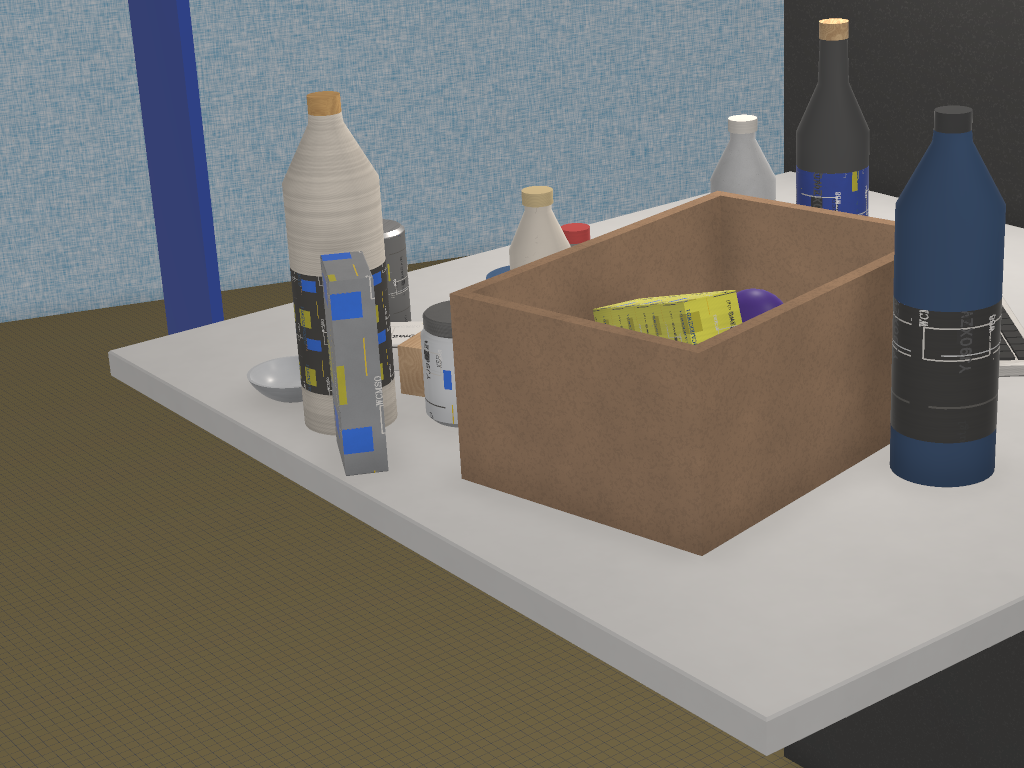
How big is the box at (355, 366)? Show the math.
Physical span: about 19.4 cm
Edge pixels: (345, 253), (365, 473)
Span in the image = sqrt((365 - 345)^2 + (473 - 253)^2) = 221 px
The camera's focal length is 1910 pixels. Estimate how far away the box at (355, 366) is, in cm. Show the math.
Distance = focal length * physical span / span in the image = 1910 * 19.4 / 221 = 167.7 cm
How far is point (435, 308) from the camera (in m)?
1.785
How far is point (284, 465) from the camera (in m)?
1.761
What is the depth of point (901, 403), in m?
1.602
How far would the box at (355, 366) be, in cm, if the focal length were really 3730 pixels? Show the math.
Distance = focal length * physical span / span in the image = 3730 * 19.4 / 221 = 327.4 cm
